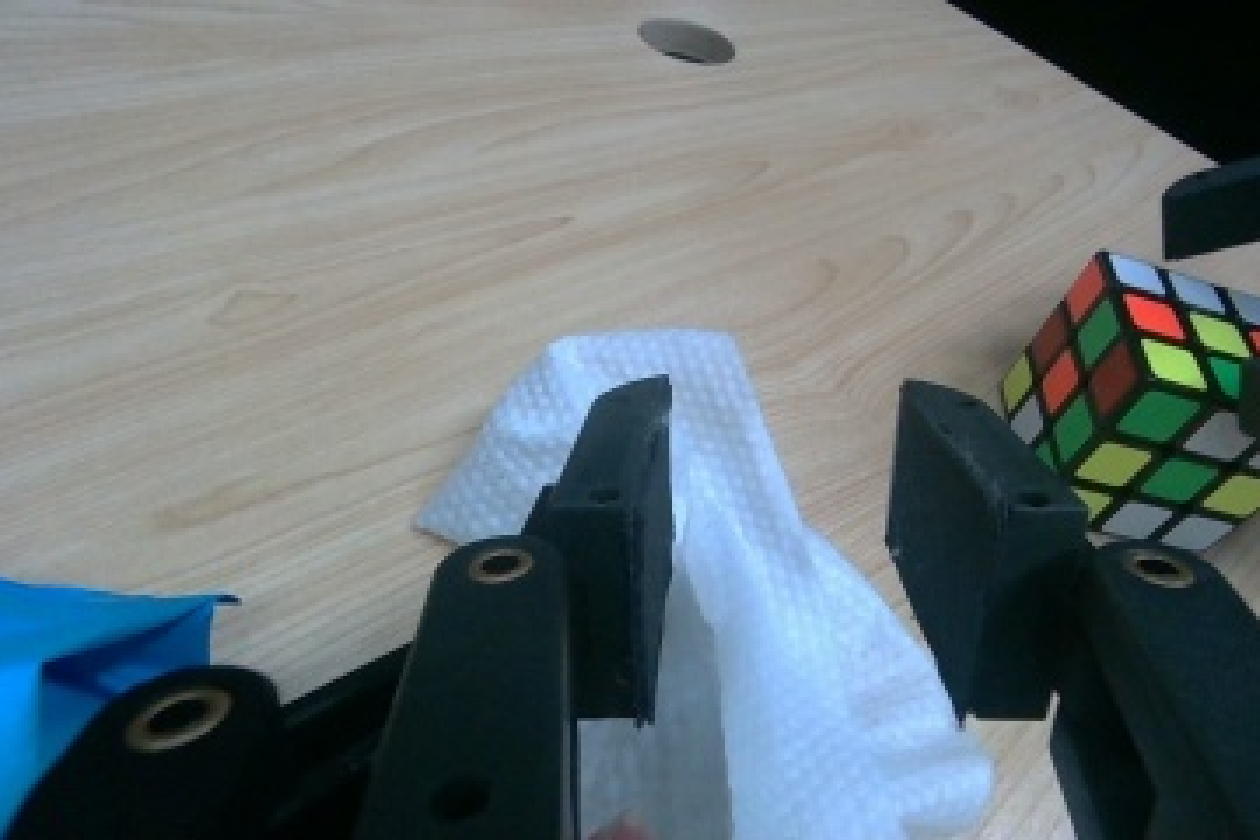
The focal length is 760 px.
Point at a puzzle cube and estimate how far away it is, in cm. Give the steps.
Location: (1125, 376)
Edges: (1076, 285), (1259, 510)
Apparent size = √((1259 - 1076)² + (510 - 285)²) = 290 px
True size ≈ 7.7 cm
Distance from the camera = focal length · true size / apparent size = 760 · 7.7 / 290 = 20.2 cm
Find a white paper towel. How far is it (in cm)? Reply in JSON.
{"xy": [803, 743], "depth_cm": 14.1}
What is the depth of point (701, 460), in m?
0.172
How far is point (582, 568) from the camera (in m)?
0.075
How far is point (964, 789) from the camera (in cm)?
14.1
